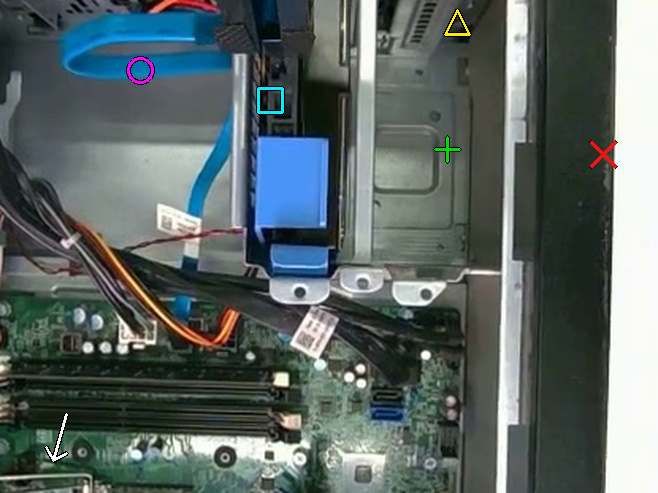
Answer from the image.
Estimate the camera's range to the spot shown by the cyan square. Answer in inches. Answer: 7.4 inches
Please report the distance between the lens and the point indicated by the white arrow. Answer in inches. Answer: 12.7 inches
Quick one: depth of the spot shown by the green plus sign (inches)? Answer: 13.3 inches
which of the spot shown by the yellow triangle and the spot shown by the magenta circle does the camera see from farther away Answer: The spot shown by the yellow triangle
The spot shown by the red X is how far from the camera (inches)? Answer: 6.5 inches
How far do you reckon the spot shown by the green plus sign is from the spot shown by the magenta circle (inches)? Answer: 6.9 inches
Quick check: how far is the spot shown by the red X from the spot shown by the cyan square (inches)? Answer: 3.7 inches
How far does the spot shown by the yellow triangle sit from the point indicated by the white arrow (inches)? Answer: 12.1 inches
